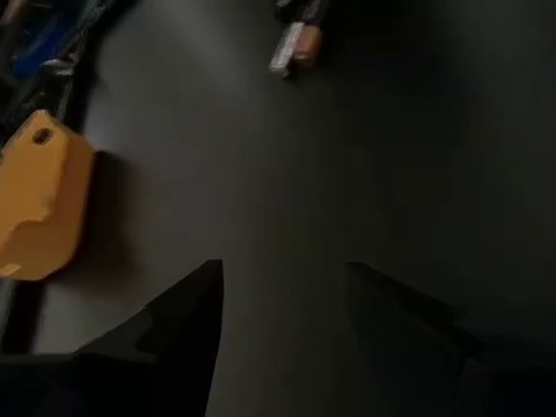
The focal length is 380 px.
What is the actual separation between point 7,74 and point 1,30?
0.314m

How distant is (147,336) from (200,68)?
0.910 ft

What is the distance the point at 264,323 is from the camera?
17.5 centimetres

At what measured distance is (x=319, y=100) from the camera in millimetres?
205

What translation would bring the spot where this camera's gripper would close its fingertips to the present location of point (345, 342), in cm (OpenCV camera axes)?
(2.5, 3.3, 4.0)

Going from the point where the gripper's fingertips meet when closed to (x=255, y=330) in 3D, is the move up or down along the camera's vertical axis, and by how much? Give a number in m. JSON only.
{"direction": "down", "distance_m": 0.038}

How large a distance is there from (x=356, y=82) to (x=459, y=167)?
0.239 ft

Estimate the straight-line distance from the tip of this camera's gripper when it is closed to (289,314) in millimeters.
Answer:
66

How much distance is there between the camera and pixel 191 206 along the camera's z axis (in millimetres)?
241

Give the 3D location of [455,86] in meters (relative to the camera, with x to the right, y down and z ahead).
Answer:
(0.073, -0.050, 0.160)

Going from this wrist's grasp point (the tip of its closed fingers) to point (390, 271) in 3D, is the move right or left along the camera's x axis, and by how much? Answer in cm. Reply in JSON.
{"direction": "right", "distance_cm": 4.2}

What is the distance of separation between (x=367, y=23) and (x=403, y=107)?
6.2 centimetres

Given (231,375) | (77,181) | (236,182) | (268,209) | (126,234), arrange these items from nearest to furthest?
(231,375) < (268,209) < (236,182) < (126,234) < (77,181)

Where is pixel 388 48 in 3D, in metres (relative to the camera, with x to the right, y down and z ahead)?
(0.054, -0.079, 0.189)

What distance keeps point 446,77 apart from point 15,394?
0.178 meters

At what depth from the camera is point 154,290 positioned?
9.28 inches

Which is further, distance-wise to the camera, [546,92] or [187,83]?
[187,83]

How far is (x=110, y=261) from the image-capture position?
28.3 centimetres

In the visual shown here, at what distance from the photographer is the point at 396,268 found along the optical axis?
14.8cm

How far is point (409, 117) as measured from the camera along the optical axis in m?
0.168

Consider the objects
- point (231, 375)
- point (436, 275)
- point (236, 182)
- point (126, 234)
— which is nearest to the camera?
point (436, 275)

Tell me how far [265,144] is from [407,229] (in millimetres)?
100

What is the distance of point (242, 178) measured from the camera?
22.1cm

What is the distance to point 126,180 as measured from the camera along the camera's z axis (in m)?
0.313

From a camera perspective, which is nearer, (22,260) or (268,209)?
(268,209)

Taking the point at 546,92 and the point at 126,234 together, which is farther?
the point at 126,234

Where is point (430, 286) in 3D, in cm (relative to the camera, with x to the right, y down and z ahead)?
(5.4, 2.8, 13.8)
